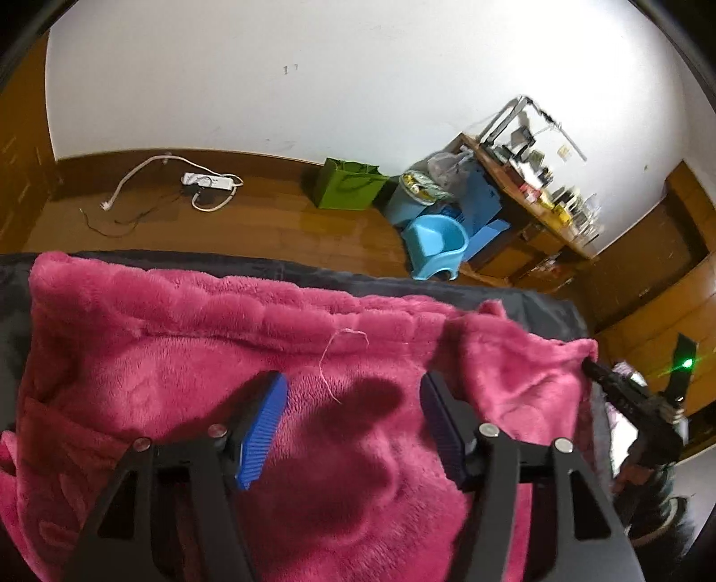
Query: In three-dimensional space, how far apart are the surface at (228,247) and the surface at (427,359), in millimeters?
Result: Around 1053 mm.
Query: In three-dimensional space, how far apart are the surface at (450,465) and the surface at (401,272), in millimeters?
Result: Around 1313 mm.
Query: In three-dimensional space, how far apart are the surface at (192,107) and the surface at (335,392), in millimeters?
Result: Around 1287 mm.
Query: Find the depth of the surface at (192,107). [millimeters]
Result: Around 794 mm.
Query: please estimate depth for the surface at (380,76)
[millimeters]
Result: Around 874 mm.
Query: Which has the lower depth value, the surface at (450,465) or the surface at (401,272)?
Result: The surface at (450,465).
